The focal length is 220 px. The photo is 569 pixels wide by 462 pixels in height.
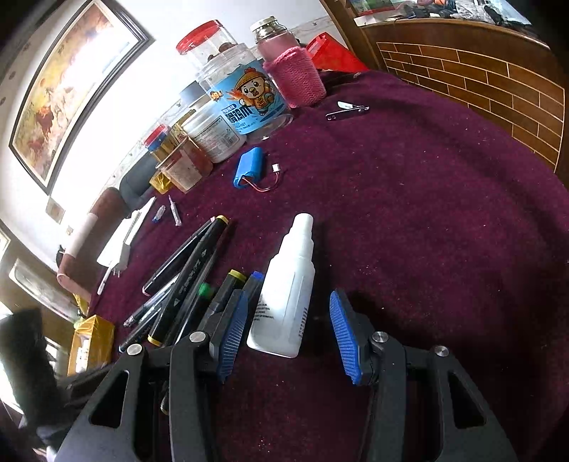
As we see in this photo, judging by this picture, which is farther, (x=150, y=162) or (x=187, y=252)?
(x=150, y=162)

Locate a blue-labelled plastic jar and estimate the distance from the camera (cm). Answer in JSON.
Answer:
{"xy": [245, 100], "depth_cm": 27.5}

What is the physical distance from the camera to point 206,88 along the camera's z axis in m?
0.27

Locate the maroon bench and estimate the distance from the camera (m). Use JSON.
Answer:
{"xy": [427, 213], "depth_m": 0.126}

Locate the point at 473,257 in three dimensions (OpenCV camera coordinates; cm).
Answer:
(11.1, 1.0, 9.3)

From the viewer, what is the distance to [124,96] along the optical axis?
1.03 meters

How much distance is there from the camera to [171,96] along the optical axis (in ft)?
3.88

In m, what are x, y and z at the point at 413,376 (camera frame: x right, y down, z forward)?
(0.049, 0.053, 0.062)

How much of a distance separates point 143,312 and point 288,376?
0.22 metres

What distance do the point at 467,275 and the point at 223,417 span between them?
182 millimetres

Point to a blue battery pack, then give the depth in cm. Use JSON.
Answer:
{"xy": [249, 165], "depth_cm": 26.3}

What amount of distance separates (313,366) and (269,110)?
0.34 meters

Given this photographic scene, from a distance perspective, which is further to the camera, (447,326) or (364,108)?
(364,108)

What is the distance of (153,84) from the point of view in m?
1.06

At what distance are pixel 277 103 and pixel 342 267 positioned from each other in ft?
0.95

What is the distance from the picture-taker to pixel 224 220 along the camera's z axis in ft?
0.78

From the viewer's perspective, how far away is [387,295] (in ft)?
0.37

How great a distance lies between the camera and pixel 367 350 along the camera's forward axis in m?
0.07

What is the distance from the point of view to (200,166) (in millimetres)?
359

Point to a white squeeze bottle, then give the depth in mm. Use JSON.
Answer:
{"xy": [288, 284], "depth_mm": 122}

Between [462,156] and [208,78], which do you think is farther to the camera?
[208,78]

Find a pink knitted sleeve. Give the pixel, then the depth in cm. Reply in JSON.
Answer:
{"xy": [295, 76], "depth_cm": 28.3}
